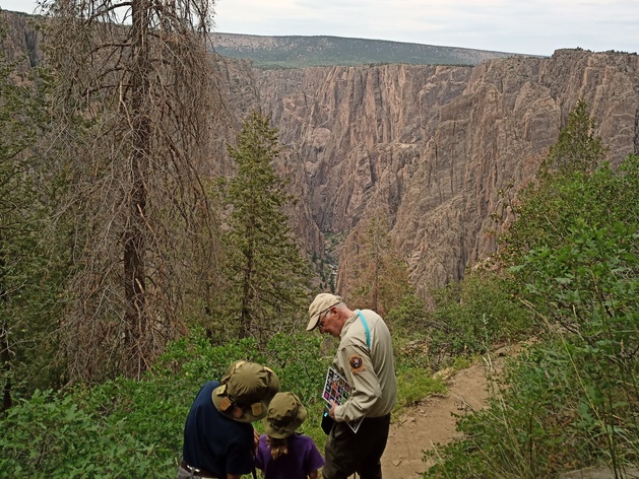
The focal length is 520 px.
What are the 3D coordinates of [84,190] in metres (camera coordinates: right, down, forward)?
(-2.23, -0.47, 5.00)

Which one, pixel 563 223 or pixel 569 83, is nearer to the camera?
pixel 563 223

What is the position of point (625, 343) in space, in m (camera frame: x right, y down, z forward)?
(1.68, 0.57, 2.83)

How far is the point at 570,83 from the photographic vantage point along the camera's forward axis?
75.2 meters

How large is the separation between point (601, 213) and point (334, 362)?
5450 mm

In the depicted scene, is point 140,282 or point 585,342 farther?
point 140,282

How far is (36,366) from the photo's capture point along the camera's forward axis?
12.3m

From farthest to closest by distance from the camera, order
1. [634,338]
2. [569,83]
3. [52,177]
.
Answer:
[569,83], [52,177], [634,338]

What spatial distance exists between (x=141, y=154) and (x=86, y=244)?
3.22 feet

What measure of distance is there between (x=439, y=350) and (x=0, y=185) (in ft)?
36.7

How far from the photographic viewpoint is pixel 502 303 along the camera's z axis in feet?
32.6

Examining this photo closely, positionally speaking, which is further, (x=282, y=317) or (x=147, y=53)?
(x=282, y=317)

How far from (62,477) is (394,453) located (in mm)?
3563

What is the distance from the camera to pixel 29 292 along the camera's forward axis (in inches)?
449

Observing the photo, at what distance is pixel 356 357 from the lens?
3167 millimetres

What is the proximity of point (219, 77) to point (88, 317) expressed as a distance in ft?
9.04

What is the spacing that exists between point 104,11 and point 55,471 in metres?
3.91

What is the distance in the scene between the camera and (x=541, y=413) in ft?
11.6

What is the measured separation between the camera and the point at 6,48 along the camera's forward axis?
13.9m

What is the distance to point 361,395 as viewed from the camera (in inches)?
125

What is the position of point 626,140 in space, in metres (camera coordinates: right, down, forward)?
(38.79, -12.52, 64.37)

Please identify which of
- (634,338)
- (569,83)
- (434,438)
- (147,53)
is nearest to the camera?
(634,338)

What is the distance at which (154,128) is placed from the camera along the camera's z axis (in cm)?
493
